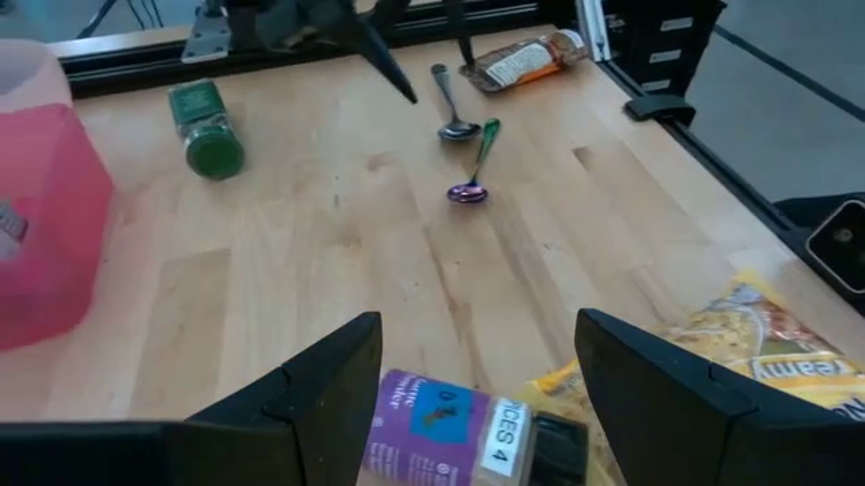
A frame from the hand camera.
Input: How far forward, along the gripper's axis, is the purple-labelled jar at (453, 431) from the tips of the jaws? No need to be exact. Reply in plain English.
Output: Along where the gripper points, the separation between its tips and the purple-labelled jar at (453, 431) is 4 cm.
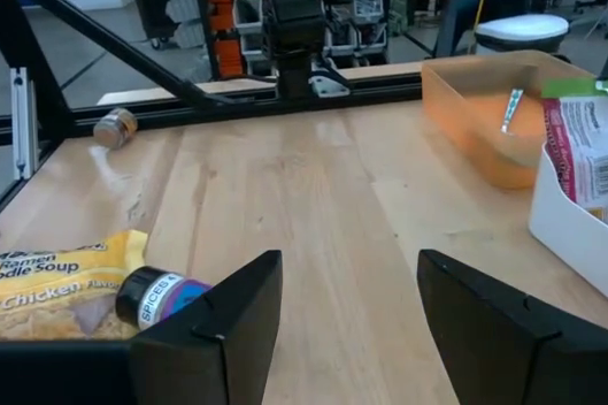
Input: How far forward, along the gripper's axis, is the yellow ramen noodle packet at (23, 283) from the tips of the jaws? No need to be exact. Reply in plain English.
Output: Along where the gripper points, the separation between its tips and the yellow ramen noodle packet at (23, 283) is 13 cm.
